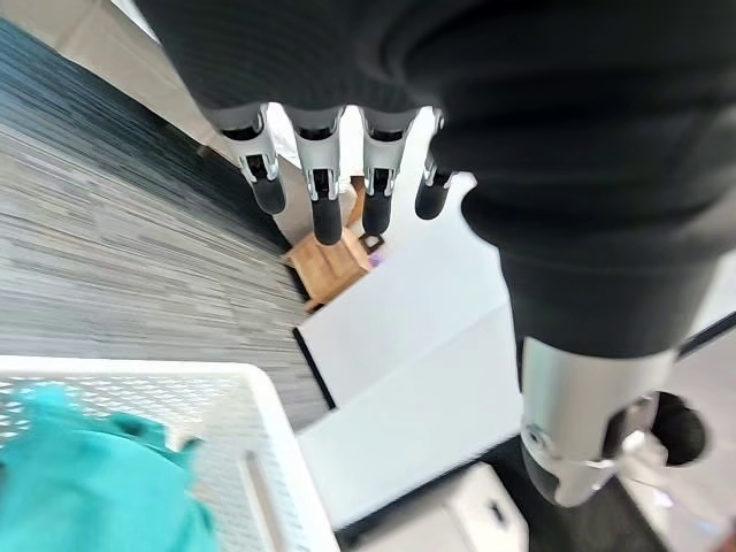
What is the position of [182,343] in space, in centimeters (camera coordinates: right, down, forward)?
(-58.0, 14.0, 108.1)

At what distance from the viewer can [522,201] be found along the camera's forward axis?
0.077m

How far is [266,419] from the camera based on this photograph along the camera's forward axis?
348 millimetres

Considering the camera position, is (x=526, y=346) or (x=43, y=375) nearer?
(x=526, y=346)

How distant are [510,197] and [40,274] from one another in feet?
3.665

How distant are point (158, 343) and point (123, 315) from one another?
0.367 ft

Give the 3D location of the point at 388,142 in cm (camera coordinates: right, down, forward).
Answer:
(0.5, -6.1, 14.3)

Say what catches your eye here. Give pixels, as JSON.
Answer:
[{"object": "teal cloth", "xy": [79, 488]}]

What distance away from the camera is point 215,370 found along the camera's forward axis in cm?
32.4

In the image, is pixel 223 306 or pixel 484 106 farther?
pixel 223 306

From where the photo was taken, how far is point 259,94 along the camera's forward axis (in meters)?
0.076

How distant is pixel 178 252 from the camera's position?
4.253 feet

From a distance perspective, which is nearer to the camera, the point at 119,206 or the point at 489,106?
the point at 489,106

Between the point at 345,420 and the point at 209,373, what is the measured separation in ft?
2.240

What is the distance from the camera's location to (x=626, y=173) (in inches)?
2.45

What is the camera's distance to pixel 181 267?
126.5 centimetres

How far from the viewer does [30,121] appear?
1.059 metres
